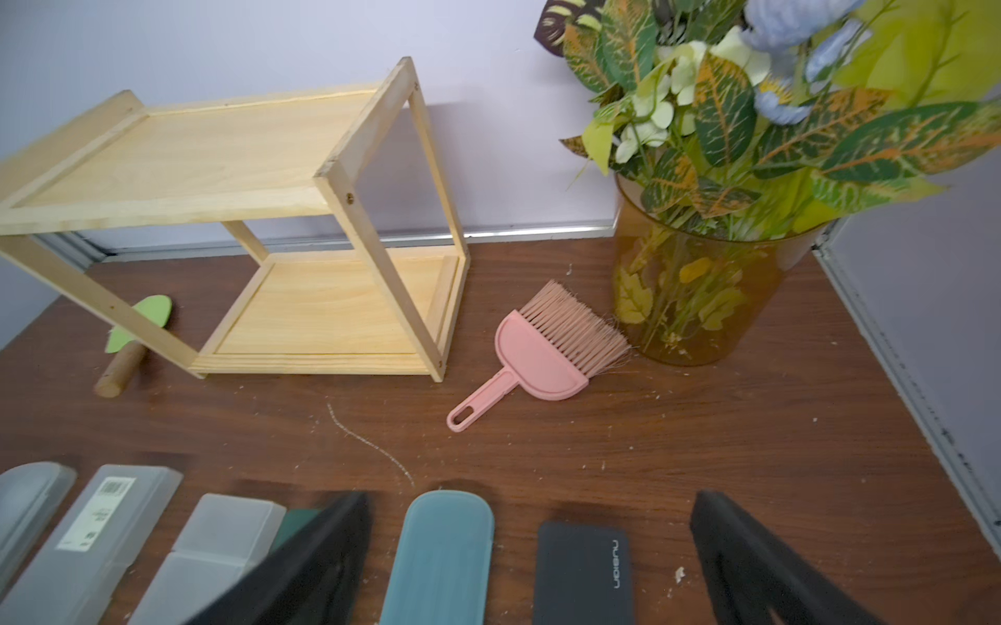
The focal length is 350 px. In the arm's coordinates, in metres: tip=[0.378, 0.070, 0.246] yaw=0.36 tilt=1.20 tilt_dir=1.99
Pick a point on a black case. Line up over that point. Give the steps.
Black case: at (582, 573)
Going straight down, the gripper lands at: (556, 599)
Gap right in the picture ~ 0.019 m
Gap up in the picture ~ 0.014 m
Picture right, in the arm's axes = (cos(yaw), sin(yaw)) = (cos(0.36), sin(0.36)) = (0.936, 0.352)
Picture up, in the arm's axes = (-sin(yaw), cos(yaw)) = (-0.352, 0.936)
Move = gap right * picture right + gap up * picture up = 0.019 * (0.936, 0.352) + 0.014 * (-0.352, 0.936) = (0.013, 0.020) m
Goal = tip + move = (0.378, 0.070) + (0.013, 0.020) = (0.391, 0.090) m
Length of the move = sqrt(0.013**2 + 0.020**2) = 0.024 m
Lined up already (within 0.02 m)? 0.024 >= 0.02, so no
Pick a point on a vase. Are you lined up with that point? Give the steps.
Vase: at (699, 302)
Going straight down, the gripper lands at: (556, 599)
Gap right in the picture ~ 0.136 m
Gap up in the picture ~ 0.179 m
Picture right, in the arm's axes = (cos(yaw), sin(yaw)) = (cos(0.36), sin(0.36)) = (0.936, 0.352)
Picture up, in the arm's axes = (-sin(yaw), cos(yaw)) = (-0.352, 0.936)
Move = gap right * picture right + gap up * picture up = 0.136 * (0.936, 0.352) + 0.179 * (-0.352, 0.936) = (0.064, 0.215) m
Goal = tip + move = (0.378, 0.070) + (0.064, 0.215) = (0.442, 0.285) m
Length of the move = sqrt(0.064**2 + 0.215**2) = 0.224 m
Lined up (within 0.02 m)? 0.224 >= 0.02, so no
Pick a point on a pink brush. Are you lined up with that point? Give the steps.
Pink brush: at (541, 352)
Going straight down, the gripper lands at: (556, 599)
Gap right in the picture ~ -0.003 m
Gap up in the picture ~ 0.208 m
Picture right, in the arm's axes = (cos(yaw), sin(yaw)) = (cos(0.36), sin(0.36)) = (0.936, 0.352)
Picture up, in the arm's axes = (-sin(yaw), cos(yaw)) = (-0.352, 0.936)
Move = gap right * picture right + gap up * picture up = -0.003 * (0.936, 0.352) + 0.208 * (-0.352, 0.936) = (-0.076, 0.194) m
Goal = tip + move = (0.378, 0.070) + (-0.076, 0.194) = (0.302, 0.264) m
Length of the move = sqrt((-0.076)**2 + 0.194**2) = 0.208 m
Lined up (within 0.02 m)? 0.208 >= 0.02, so no
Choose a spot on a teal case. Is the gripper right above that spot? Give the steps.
Teal case: at (443, 552)
Going straight down, the gripper lands at: (556, 599)
Gap right in the picture ~ -0.089 m
Gap up in the picture ~ 0.028 m
Picture right, in the arm's axes = (cos(yaw), sin(yaw)) = (cos(0.36), sin(0.36)) = (0.936, 0.352)
Picture up, in the arm's axes = (-sin(yaw), cos(yaw)) = (-0.352, 0.936)
Move = gap right * picture right + gap up * picture up = -0.089 * (0.936, 0.352) + 0.028 * (-0.352, 0.936) = (-0.093, -0.005) m
Goal = tip + move = (0.378, 0.070) + (-0.093, -0.005) = (0.285, 0.065) m
Length of the move = sqrt((-0.093)**2 + (-0.005)**2) = 0.093 m
Lined up (within 0.02 m)? 0.093 >= 0.02, so no
